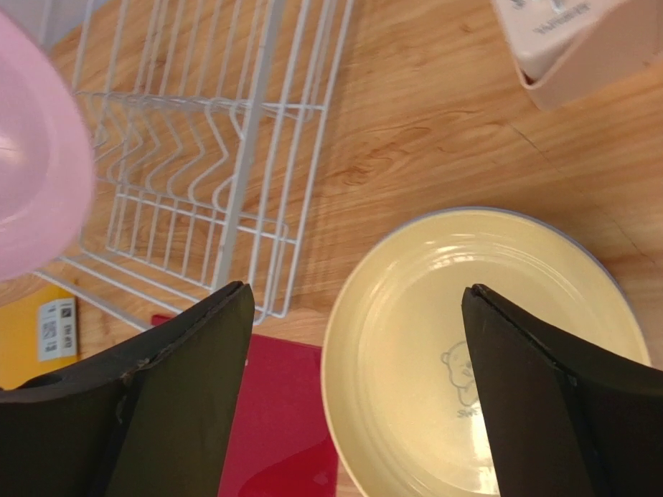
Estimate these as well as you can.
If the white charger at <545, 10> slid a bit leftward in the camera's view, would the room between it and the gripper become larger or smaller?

smaller

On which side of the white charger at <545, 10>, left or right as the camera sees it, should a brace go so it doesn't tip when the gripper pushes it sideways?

right

